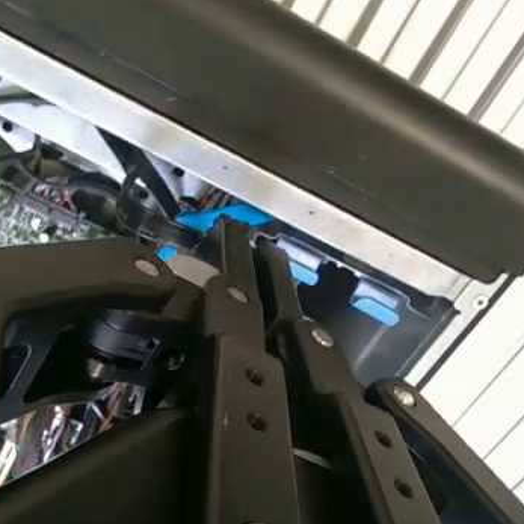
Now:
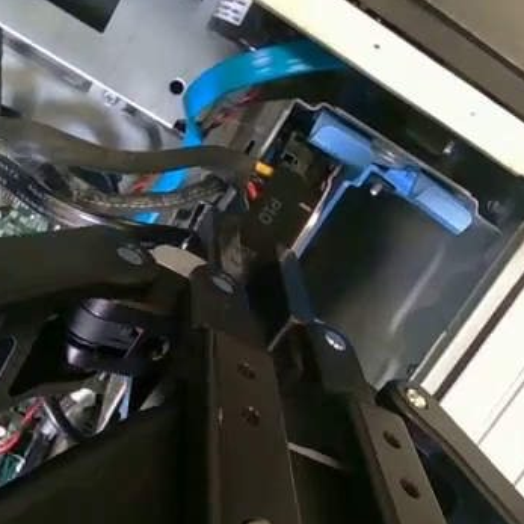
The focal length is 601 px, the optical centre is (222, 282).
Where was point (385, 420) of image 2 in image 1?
on the gripper
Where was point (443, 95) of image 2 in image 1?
[366, 244]
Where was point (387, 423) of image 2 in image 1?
on the gripper
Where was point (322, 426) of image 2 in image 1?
on the gripper
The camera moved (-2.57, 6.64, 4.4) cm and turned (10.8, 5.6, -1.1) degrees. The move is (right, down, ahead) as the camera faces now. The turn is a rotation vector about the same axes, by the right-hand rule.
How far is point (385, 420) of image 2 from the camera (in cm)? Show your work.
Same point in image 1: it moves with the camera, so can't triangulate
Depth ≈ 10.1 cm
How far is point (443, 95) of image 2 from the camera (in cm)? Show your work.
Same point in image 1: (366, 244)
Lens distortion: small
Without the rotation = (366, 244) rotated by (-10.8, -5.6, 1.1) degrees = (305, 360)
Shift in y = 360 - 95 = 265 px
Pixels from centre = 360 - 282 = 78 px
Depth = (focal length × move down - pixels from centre × move ahead) / shift = (601 × 6.64 - 78 × 4.4) / 265 = (3990.64 - 343.2) / 265 = 3647.44 / 265 = 13.8 cm
